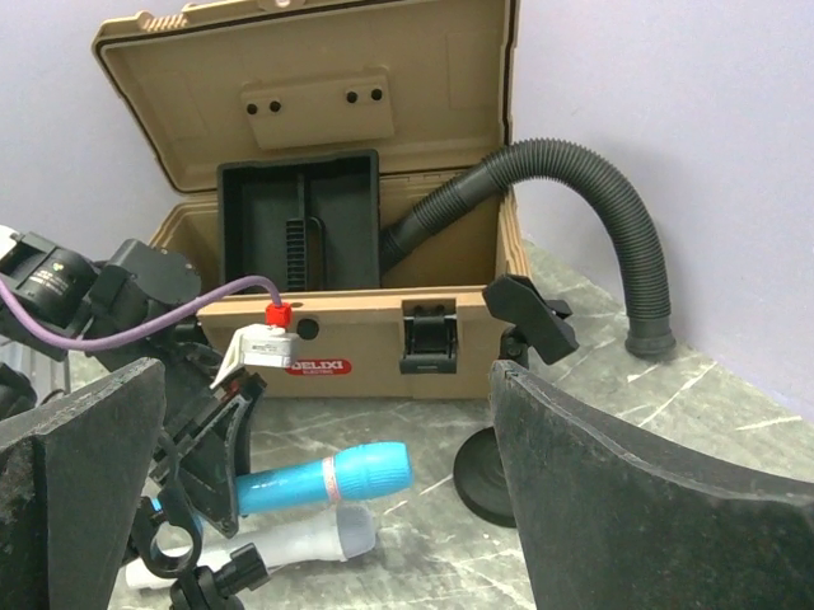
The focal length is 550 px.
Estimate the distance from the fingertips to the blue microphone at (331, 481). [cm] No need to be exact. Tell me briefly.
About 33 centimetres from the blue microphone at (331, 481).
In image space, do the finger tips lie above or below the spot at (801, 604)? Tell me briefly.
The finger tips appear above the spot at (801, 604) in the image.
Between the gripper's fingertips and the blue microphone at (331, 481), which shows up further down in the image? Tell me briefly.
In the image, the blue microphone at (331, 481) appears further down.
